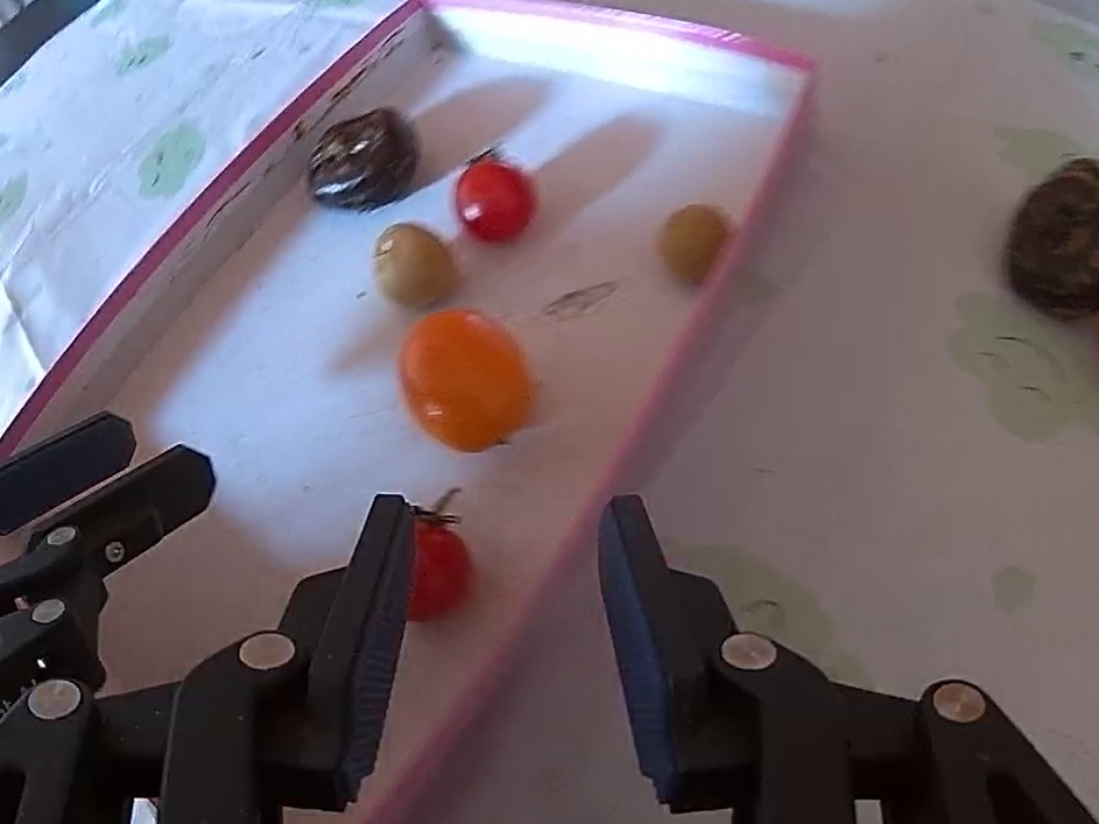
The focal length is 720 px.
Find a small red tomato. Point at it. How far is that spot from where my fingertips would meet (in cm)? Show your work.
Where the fingertips would meet: pixel (512, 520), depth ~ 12.9 cm
Small red tomato: pixel (492, 191), depth ~ 23.1 cm
Forward = object depth - fingertip depth = 23.1 - 12.9 = 10.2 cm
Right of the fingertips ~ -0.6 cm
Down from the fingertips ~ -8.0 cm
Straight-line distance = sqrt(forward**2 + right**2 + down**2) = sqrt(10.2**2 + (-0.6)**2 + (-8.0)**2) = 13.0 cm
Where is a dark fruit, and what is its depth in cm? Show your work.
Location: (361, 164)
Edges: (307, 182), (417, 143)
Span in pixels = sqrt((417 - 307)**2 + (182 - 143)**2) = 117 px
True span ~ 4.5 cm
Distance from the camera = focal length * true span / span in pixels = 720 * 4.5 / 117 = 27.7 cm
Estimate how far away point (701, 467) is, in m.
0.19
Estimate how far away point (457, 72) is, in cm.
31.4
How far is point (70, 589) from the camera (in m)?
0.12
